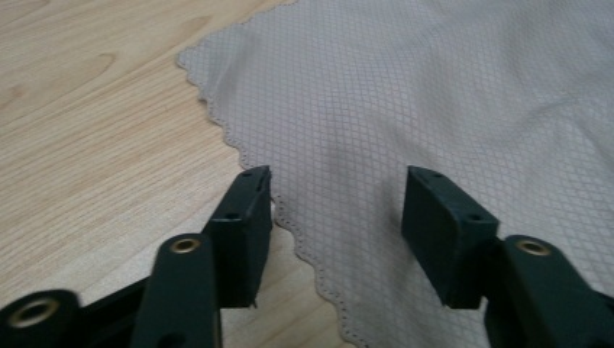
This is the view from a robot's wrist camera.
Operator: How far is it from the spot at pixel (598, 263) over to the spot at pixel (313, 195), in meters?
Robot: 0.094 m.
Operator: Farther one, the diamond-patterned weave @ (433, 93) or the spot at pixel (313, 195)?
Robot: The diamond-patterned weave @ (433, 93).
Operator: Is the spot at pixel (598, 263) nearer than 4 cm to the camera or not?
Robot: No.
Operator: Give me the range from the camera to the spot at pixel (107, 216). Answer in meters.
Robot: 0.111 m.
